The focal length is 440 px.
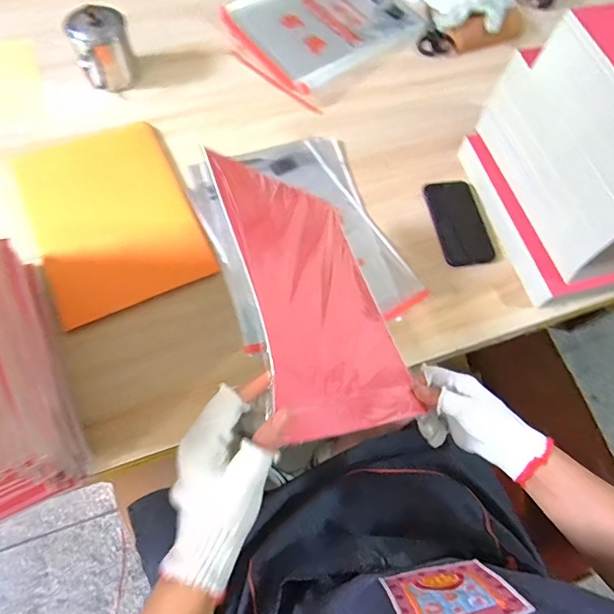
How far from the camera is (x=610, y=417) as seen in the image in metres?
1.461

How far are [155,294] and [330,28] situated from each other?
648 millimetres

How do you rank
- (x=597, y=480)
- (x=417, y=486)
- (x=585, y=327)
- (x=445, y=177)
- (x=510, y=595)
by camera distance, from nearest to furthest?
(x=510, y=595), (x=597, y=480), (x=417, y=486), (x=445, y=177), (x=585, y=327)

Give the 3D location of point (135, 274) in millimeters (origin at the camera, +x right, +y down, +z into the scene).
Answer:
(-229, -44, 582)

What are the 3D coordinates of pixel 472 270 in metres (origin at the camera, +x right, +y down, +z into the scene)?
(0.241, -0.053, 0.633)

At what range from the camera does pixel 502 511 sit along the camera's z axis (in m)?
0.549

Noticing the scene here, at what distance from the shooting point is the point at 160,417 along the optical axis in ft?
1.870

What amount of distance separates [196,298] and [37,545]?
3.276 ft

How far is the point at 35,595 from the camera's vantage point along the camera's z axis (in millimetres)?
1091

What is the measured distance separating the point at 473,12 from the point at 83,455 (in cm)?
100.9

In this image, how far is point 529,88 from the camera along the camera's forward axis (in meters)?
0.590

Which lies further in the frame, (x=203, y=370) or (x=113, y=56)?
(x=113, y=56)

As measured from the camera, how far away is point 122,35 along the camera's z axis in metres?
0.699

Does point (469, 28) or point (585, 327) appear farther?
point (585, 327)

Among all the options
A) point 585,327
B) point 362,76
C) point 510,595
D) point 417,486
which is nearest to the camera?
point 510,595

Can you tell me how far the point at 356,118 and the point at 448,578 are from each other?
2.222 feet

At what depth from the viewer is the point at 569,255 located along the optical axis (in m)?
0.594

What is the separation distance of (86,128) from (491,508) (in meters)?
0.836

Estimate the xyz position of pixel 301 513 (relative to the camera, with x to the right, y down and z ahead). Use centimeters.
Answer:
(-0.7, 26.3, 55.3)

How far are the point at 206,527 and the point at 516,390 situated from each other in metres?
0.987

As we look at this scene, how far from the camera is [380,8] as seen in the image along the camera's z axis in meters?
0.898

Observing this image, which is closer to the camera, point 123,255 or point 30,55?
point 123,255

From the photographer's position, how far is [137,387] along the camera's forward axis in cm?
56.7
